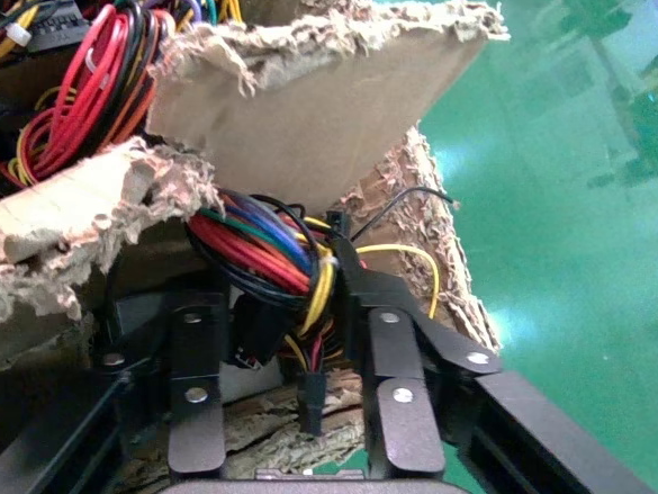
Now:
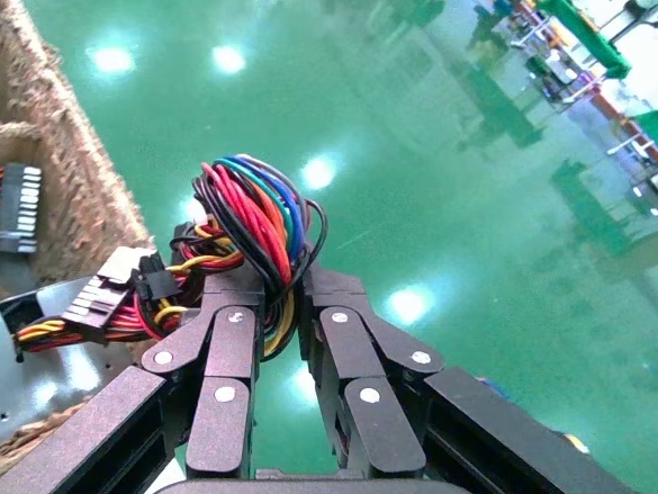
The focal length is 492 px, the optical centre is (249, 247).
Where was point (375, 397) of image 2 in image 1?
on the gripper
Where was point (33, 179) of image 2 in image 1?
hidden
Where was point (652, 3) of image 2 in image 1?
out of view
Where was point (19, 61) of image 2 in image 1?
out of view
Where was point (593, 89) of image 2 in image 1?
out of view
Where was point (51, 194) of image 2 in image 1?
hidden
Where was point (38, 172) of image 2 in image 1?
hidden
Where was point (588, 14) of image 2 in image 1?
out of view
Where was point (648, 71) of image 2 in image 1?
out of view
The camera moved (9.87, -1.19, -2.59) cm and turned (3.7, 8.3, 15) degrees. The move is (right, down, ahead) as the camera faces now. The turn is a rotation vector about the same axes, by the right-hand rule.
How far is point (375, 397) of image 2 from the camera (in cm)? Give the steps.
In image 1: it moves with the camera, so can't triangulate
Depth by eye ≈ 8.5 cm
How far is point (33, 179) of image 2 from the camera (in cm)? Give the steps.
In image 1: hidden, so can't triangulate
Depth by eye ≈ 26.1 cm
